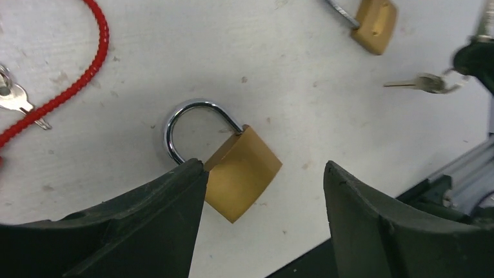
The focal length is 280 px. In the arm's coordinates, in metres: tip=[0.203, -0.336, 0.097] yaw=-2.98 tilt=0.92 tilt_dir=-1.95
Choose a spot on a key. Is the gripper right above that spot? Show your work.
Key: at (14, 101)
Spot straight below the gripper: (204, 142)
Error right in the picture ~ -0.111 m
Error up in the picture ~ 0.032 m
Picture right, in the arm's axes = (cos(yaw), sin(yaw)) = (cos(-2.98), sin(-2.98)) = (-0.987, -0.161)
Picture up, in the arm's axes = (-sin(yaw), cos(yaw)) = (0.161, -0.987)
Move = error right * picture right + error up * picture up = -0.111 * (-0.987, -0.161) + 0.032 * (0.161, -0.987) = (0.115, -0.014) m
New position = tip + move = (0.203, -0.336) + (0.115, -0.014) = (0.318, -0.350) m
Length of the move = sqrt(0.115**2 + (-0.014)**2) = 0.116 m
Lined up (within 0.02 m)? 0.116 >= 0.02, so no
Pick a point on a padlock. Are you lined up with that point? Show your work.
Padlock: at (242, 166)
Spot straight below the gripper: (204, 142)
Error right in the picture ~ 0.025 m
Error up in the picture ~ -0.019 m
Picture right, in the arm's axes = (cos(yaw), sin(yaw)) = (cos(-2.98), sin(-2.98)) = (-0.987, -0.161)
Picture up, in the arm's axes = (-sin(yaw), cos(yaw)) = (0.161, -0.987)
Move = error right * picture right + error up * picture up = 0.025 * (-0.987, -0.161) + (-0.019) * (0.161, -0.987) = (-0.028, 0.015) m
New position = tip + move = (0.203, -0.336) + (-0.028, 0.015) = (0.175, -0.321) m
Length of the move = sqrt((-0.028)**2 + 0.015**2) = 0.032 m
Lined up (within 0.02 m)? 0.032 >= 0.02, so no
